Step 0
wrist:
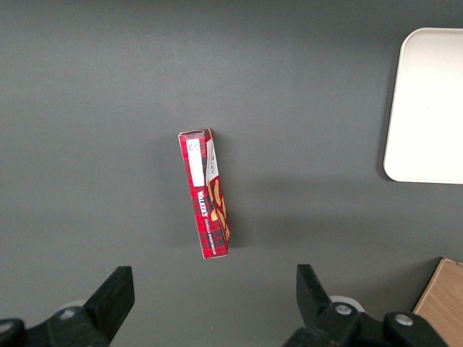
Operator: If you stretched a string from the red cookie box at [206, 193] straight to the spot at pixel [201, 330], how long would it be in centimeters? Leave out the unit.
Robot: 36.4
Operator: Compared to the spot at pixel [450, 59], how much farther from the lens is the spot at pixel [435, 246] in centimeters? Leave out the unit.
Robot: 7.7
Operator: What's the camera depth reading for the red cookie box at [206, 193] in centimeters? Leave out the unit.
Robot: 44.2
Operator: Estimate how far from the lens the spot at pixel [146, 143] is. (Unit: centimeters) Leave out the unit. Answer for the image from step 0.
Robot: 53.4
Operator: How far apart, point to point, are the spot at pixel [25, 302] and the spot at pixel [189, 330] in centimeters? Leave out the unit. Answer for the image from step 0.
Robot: 36.9
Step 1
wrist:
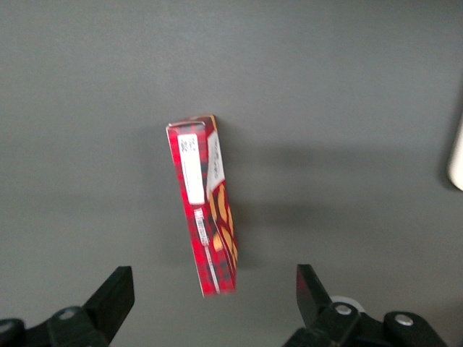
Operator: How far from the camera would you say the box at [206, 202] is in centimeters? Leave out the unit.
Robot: 30.7
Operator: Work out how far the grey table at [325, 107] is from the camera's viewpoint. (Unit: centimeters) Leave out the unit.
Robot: 37.0
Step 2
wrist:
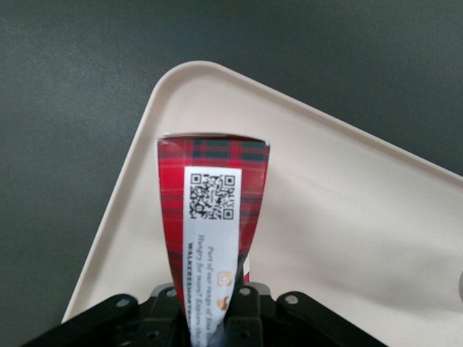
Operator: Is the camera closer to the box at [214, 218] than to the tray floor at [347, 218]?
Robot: Yes
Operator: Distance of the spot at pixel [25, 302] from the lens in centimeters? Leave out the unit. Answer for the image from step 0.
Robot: 61.7
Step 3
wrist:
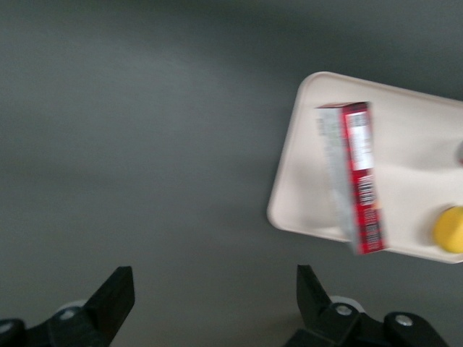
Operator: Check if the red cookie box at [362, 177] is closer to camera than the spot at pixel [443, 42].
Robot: Yes
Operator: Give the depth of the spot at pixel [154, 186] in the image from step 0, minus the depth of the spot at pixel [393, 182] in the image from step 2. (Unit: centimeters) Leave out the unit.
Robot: 33.3
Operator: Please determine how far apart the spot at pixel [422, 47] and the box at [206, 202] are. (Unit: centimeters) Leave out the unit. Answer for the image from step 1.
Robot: 32.5
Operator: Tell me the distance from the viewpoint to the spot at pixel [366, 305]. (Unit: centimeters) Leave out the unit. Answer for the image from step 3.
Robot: 53.8
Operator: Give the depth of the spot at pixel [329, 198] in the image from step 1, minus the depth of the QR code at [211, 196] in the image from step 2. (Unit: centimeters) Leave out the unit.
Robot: 32.4
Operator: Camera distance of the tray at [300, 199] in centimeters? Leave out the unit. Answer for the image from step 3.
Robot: 48.3
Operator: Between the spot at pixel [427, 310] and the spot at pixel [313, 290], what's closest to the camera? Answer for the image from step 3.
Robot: spot at pixel [313, 290]
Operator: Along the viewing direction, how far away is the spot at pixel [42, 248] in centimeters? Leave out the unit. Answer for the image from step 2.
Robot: 19.3
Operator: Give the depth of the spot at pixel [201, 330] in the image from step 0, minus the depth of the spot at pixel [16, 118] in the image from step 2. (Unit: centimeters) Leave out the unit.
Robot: 43.7
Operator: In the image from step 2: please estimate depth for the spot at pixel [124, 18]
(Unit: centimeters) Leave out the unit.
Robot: 18.8
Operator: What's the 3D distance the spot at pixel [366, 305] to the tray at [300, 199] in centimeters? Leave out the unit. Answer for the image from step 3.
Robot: 25.9
